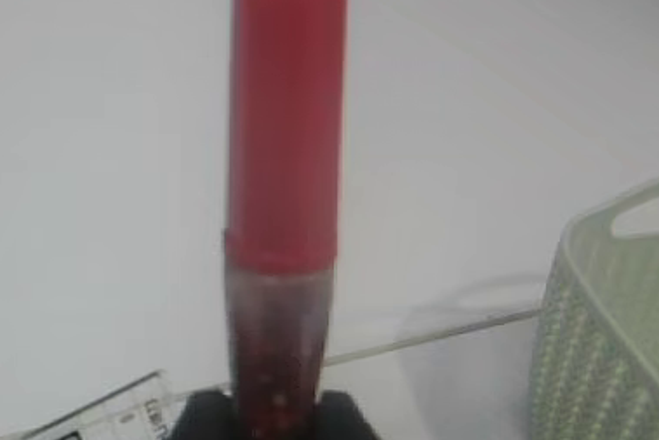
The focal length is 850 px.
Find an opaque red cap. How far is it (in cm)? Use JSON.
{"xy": [291, 16], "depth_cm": 8.9}
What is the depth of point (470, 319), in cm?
39.4
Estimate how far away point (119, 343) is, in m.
0.36
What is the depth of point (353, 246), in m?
0.43
